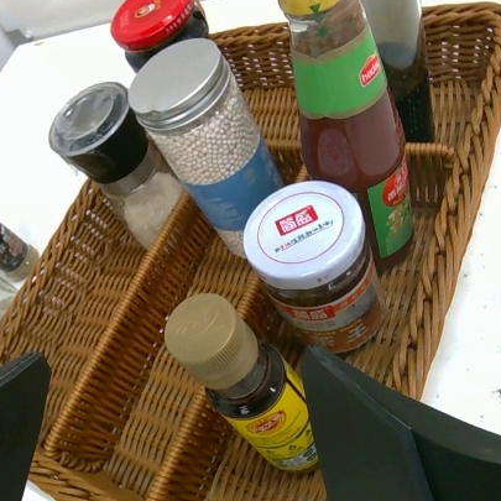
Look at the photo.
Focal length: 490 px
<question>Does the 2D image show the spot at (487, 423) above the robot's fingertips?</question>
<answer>no</answer>
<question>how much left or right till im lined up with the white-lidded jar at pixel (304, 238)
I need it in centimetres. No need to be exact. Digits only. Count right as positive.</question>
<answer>6</answer>
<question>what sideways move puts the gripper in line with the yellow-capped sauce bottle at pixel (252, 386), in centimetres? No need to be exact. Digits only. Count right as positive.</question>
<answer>3</answer>
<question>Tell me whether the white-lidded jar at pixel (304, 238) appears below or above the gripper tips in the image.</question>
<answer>above</answer>
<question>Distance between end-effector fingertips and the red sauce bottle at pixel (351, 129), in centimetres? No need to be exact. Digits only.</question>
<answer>15</answer>
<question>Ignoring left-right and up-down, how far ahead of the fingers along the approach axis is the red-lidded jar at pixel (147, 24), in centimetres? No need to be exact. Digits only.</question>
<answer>28</answer>
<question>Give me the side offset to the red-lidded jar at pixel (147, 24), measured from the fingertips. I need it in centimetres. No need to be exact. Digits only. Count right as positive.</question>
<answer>-2</answer>
